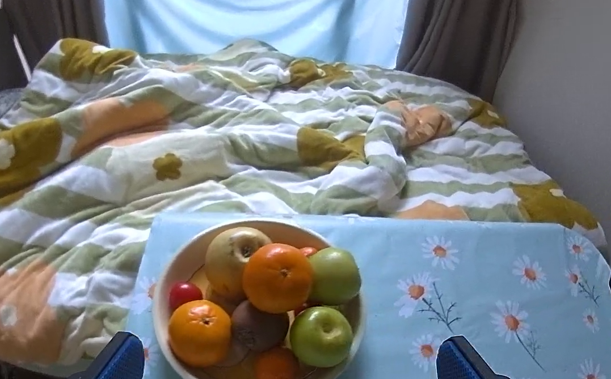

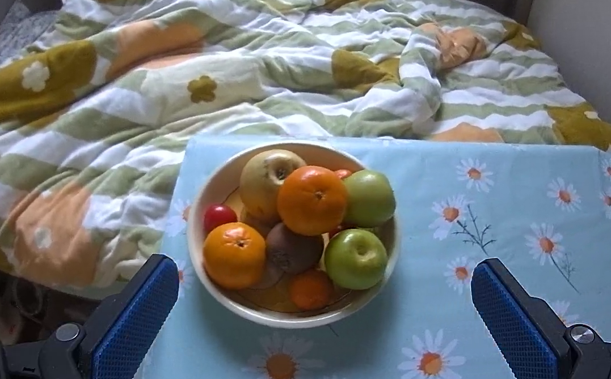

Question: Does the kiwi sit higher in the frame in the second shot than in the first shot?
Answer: yes

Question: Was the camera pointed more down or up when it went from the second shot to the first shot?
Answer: up

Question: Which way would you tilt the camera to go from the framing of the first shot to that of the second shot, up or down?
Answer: down

